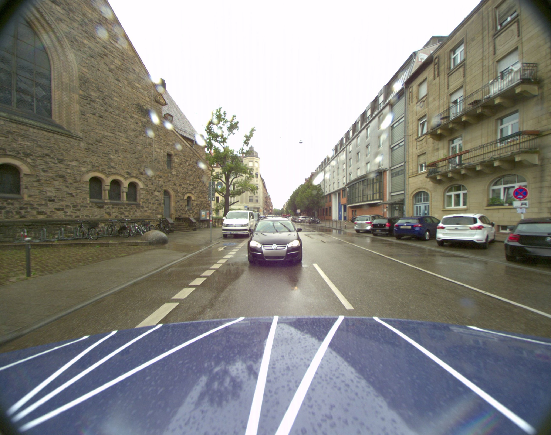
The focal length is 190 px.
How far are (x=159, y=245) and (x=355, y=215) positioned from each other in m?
32.8

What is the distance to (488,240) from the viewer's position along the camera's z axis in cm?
872

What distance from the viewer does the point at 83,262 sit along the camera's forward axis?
21.6ft

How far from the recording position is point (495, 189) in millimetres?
12422

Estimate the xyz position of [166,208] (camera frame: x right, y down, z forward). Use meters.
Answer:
(-9.27, -0.98, 16.27)

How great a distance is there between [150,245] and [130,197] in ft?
22.9

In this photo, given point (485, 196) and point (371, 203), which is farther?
point (371, 203)

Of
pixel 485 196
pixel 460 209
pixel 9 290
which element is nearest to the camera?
pixel 9 290

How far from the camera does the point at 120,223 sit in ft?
42.2

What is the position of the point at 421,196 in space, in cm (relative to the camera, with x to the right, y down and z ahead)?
(1474, -240, 1973)

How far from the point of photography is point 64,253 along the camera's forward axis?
773 cm

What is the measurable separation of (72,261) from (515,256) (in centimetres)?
1452

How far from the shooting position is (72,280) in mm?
4847

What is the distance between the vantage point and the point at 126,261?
7.01 m

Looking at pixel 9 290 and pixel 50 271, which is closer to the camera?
pixel 9 290

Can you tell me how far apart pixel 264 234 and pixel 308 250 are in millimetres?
2511

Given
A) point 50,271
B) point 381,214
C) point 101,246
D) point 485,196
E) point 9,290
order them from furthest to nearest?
point 381,214 > point 485,196 > point 101,246 > point 50,271 > point 9,290

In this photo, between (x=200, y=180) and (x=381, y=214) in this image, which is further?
(x=381, y=214)

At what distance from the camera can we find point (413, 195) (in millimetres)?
20144

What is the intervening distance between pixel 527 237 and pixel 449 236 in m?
3.16

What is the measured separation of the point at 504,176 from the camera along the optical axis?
11748mm

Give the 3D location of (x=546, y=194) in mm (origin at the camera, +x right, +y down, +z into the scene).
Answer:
(13808, -1296, 9886)

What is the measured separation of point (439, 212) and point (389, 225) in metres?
6.28
